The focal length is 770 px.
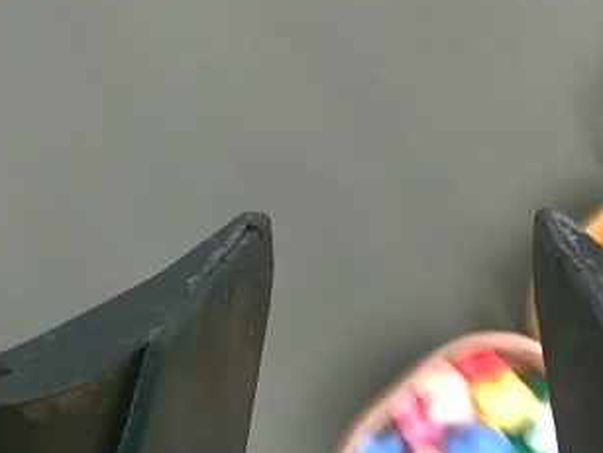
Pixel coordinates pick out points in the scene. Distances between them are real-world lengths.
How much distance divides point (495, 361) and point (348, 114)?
0.120 meters

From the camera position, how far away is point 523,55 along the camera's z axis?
0.342m

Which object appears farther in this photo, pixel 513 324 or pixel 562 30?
pixel 562 30

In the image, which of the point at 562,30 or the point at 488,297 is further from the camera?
the point at 562,30

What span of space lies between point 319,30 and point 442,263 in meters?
0.117

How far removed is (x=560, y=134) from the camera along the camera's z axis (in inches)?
13.20

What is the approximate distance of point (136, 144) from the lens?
1.065 feet

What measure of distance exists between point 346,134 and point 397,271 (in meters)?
0.063

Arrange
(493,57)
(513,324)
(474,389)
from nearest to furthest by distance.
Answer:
1. (474,389)
2. (513,324)
3. (493,57)

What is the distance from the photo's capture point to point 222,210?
32.1 cm

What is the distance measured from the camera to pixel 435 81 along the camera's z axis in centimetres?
33.7

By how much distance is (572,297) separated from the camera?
110 mm

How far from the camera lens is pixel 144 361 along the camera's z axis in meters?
0.084

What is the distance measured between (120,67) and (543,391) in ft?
0.709

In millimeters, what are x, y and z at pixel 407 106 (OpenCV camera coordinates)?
(47, -53, 334)

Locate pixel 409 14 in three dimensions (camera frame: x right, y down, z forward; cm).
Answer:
(5.0, -9.7, 34.3)

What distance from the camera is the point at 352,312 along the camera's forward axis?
0.315m

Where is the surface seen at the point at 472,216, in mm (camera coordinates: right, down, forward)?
(74, -4, 326)

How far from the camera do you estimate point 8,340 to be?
30.8cm

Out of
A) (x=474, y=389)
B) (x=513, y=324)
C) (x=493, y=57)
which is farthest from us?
(x=493, y=57)

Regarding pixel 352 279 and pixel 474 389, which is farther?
pixel 352 279

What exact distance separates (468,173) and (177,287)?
0.789ft

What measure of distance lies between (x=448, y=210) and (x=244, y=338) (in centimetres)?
21.2
